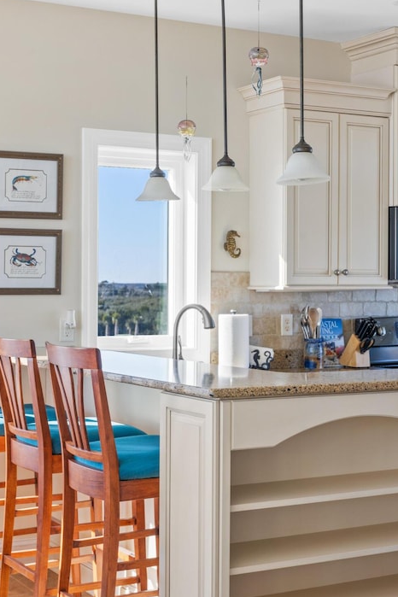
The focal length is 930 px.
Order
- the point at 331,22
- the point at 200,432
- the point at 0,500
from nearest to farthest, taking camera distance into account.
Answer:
the point at 200,432, the point at 0,500, the point at 331,22

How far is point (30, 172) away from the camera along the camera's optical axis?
441 cm

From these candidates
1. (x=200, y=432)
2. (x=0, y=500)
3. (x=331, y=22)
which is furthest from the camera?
(x=331, y=22)

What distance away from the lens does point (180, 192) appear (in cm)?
486

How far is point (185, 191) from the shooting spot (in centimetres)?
485

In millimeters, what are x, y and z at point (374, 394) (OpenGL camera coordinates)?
(530, -288, -2803)

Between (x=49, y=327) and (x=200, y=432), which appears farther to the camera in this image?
(x=49, y=327)

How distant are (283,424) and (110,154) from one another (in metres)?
2.41

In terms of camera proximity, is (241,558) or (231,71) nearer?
(241,558)

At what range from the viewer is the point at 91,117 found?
4547 millimetres

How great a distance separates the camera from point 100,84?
15.0 feet

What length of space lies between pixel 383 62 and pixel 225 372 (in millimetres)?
2621

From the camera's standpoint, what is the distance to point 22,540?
4450 millimetres

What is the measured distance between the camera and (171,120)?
4.74m

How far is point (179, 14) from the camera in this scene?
4.62 meters

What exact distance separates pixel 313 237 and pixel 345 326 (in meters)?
0.68

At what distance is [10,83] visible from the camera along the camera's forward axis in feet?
14.3

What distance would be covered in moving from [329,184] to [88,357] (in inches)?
89.6

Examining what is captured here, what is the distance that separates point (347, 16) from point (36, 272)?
6.56ft

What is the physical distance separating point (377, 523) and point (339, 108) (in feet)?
7.81

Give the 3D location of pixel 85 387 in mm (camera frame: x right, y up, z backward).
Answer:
(-484, -379, -3975)

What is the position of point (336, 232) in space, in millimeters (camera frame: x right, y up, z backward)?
(705, 338, -4761)
